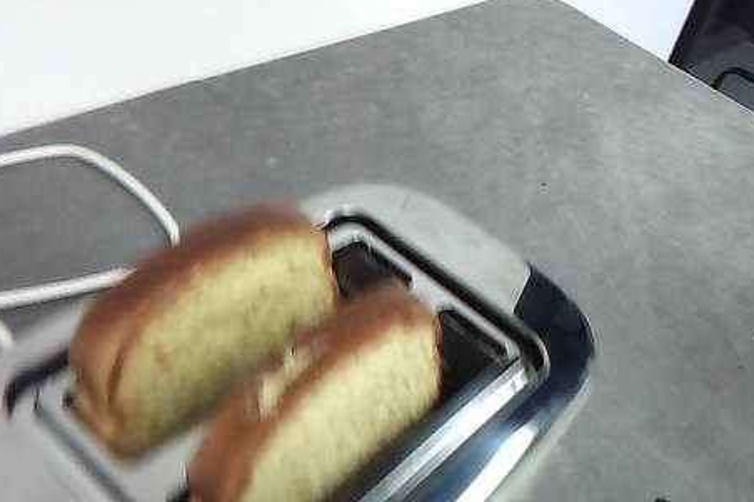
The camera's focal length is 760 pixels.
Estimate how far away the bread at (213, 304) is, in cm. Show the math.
Actual span ≈ 10.2 cm
Endpoints: (81, 414), (312, 223)
Apparent span = √((312 - 81)² + (414 - 223)²) = 300 px
Depth = focal length · actual span / apparent span = 760 · 10.2 / 300 = 25.8 cm
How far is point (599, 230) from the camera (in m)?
0.714
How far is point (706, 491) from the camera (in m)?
0.527
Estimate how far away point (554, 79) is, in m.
0.909
